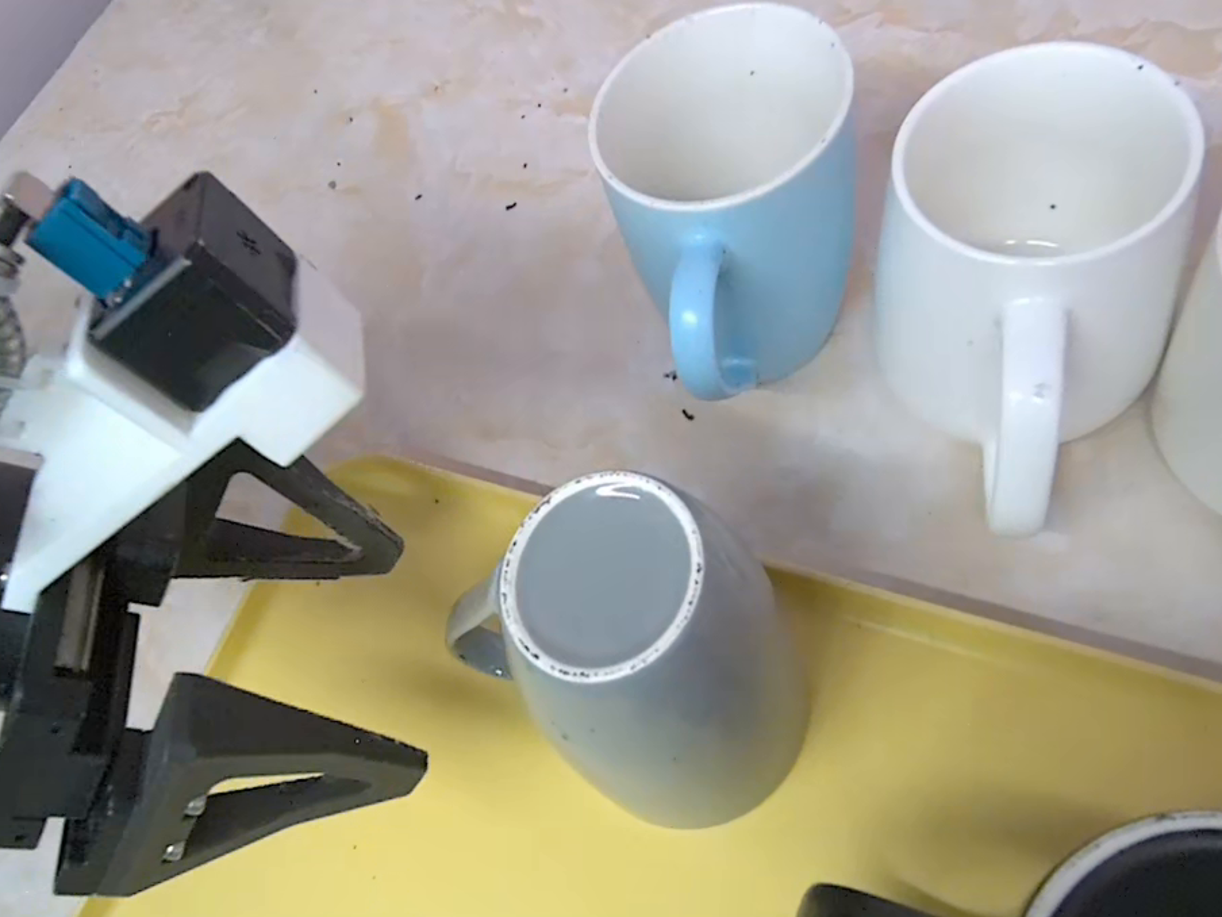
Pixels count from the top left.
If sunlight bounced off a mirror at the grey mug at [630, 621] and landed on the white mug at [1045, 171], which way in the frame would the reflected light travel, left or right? Right
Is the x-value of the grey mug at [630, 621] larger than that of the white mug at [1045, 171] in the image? No
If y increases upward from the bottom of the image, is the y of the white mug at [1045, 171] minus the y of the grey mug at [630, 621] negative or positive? Positive
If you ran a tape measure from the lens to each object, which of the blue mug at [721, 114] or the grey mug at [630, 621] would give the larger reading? The blue mug
